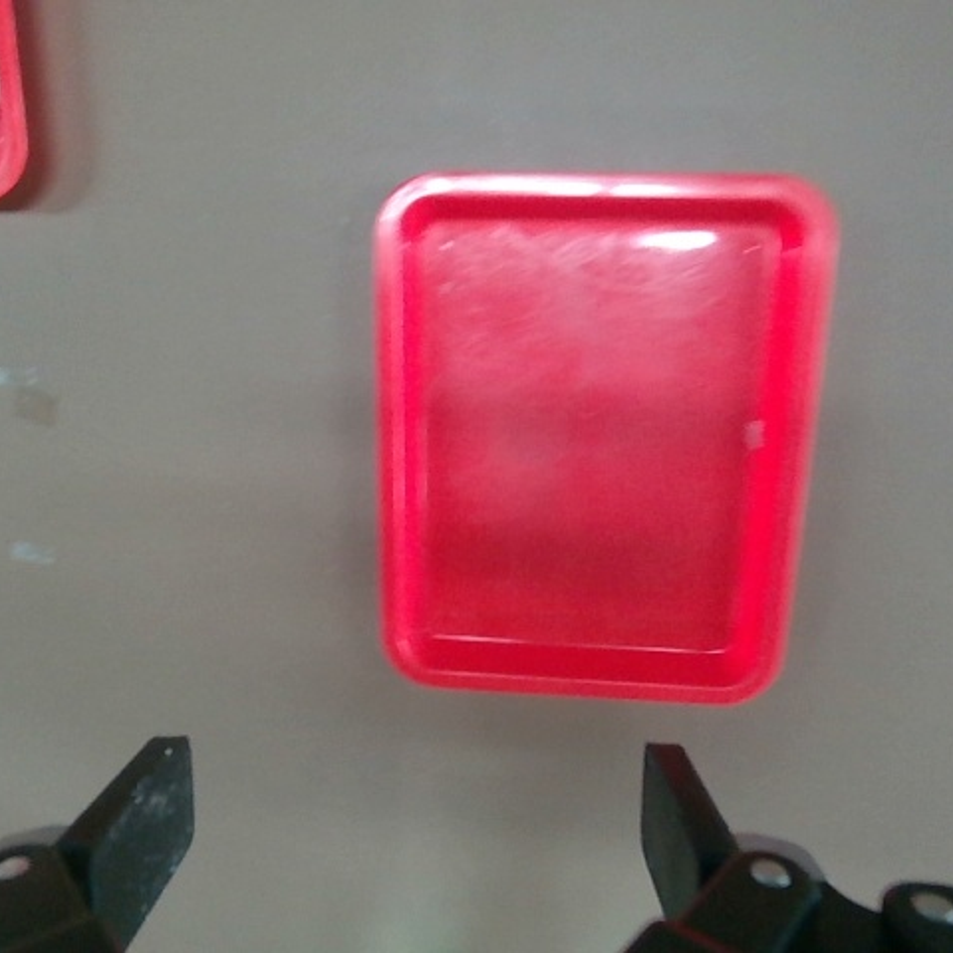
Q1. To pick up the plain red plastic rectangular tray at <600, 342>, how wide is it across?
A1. 0.268 m

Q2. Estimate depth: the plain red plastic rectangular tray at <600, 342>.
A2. 0.491 m

